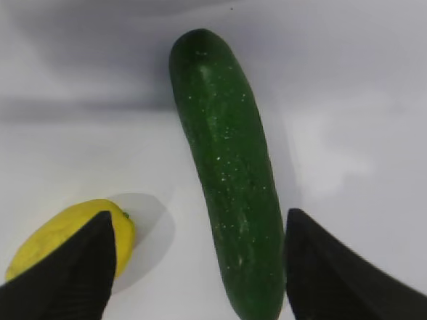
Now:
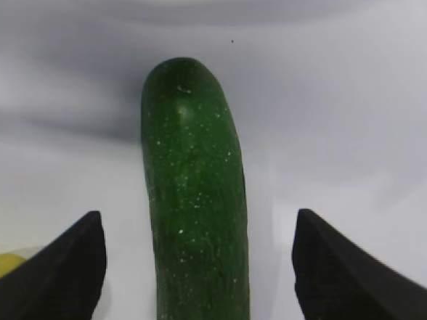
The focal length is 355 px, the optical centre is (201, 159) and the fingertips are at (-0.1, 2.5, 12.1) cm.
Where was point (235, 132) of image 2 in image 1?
[246, 78]
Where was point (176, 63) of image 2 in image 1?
[191, 35]
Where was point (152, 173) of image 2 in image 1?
[188, 122]
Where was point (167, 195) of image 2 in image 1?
[203, 134]
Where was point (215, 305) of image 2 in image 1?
[253, 206]
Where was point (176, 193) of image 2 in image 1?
[209, 131]
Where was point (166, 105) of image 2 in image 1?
[190, 68]
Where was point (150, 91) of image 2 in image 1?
[176, 60]
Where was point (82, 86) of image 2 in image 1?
[121, 70]
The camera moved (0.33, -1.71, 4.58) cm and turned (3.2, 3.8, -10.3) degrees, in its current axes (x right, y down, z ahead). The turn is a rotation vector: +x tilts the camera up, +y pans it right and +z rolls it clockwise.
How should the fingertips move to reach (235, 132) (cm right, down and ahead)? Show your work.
In image 1: (246, 78)
Lens distortion: small
Corrected for the turn = (246, 78) rotated by (-3.2, -3.8, 10.3) degrees = (234, 106)
Parallax in y = 106 − 132 = -26 px
Pixels from centre = 106 − 159 = -53 px
Depth = (focal length × move down − pixels from centre × move ahead) / parallax = (355 × (-1.71) − (-53) × 4.58) / (-26) = (-607.05 − (-242.74)) / (-26) = -364.31 / (-26) = 14.0 cm
Right of the camera = (x − centre x) × depth / focal length = (235 − 201) × 14.0 / 355 = 1.3 cm
Down from the camera = (y − centre y) × depth / focal length = (132 − 159) × 14.0 / 355 = -1.1 cm
From the fingertips = (right, down, depth) − fingertips = (1.3, -1.1, 14.0) − (-0.1, 2.5, 12.1) = (1.4, -3.6, 1.9) cm
If I closed now, would that point be between the fingertips? no
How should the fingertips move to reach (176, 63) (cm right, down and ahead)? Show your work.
In image 1: (191, 35)
Lens distortion: small
Corrected for the turn = (191, 35) rotated by (-3.2, -3.8, 10.3) degrees = (188, 55)
Parallax in x = 188 − 176 = 12 px
Pixels from centre = 188 − 201 = -13 px
Depth = (focal length × move right − pixels from centre × move ahead) / parallax = (355 × 0.33 − (-13) × 4.58) / 12 = (117.15 − (-59.54)) / 12 = 176.69 / 12 = 14.7 cm
Right of the camera = (x − centre x) × depth / focal length = (176 − 201) × 14.7 / 355 = -1.0 cm
Down from the camera = (y − centre y) × depth / focal length = (63 − 159) × 14.7 / 355 = -4.0 cm
From the fingertips = (right, down, depth) − fingertips = (-1.0, -4.0, 14.7) − (-0.1, 2.5, 12.1) = (-0.9, -6.5, 2.6) cm
If I closed now, would that point be between the fingertips? no
